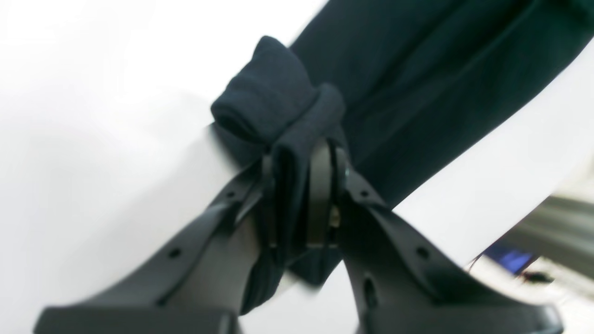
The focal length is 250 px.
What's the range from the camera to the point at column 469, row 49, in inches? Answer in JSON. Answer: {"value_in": 7.8}
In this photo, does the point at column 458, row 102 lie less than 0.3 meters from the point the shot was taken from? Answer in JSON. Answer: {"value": true}
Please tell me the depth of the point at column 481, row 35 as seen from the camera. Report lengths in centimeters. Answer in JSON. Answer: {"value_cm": 19.6}
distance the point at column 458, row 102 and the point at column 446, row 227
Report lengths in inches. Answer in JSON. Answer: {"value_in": 4.5}
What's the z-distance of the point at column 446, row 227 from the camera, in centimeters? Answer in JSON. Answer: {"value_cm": 23.9}
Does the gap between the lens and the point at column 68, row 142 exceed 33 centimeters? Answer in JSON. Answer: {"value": false}
